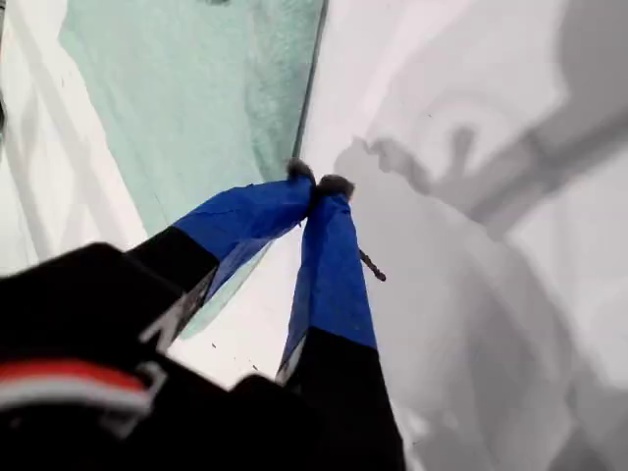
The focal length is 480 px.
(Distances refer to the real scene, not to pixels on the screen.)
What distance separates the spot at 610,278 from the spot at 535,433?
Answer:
About 2.6 in
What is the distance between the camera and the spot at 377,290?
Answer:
About 8.9 in
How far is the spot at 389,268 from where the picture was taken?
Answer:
About 8.7 in
